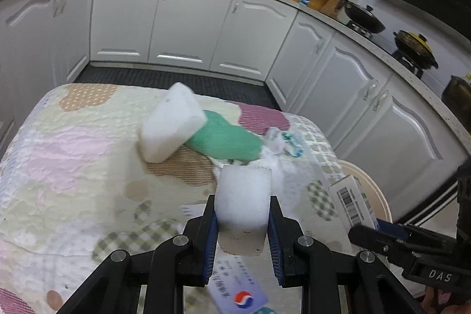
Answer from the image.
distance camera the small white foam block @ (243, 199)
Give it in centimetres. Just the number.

10.1

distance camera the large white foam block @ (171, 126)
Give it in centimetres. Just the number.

22.2

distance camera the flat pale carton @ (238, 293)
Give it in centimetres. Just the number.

16.0

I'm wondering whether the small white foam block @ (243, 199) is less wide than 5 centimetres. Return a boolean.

true

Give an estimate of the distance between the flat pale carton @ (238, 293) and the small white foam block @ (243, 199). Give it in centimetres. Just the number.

12.2

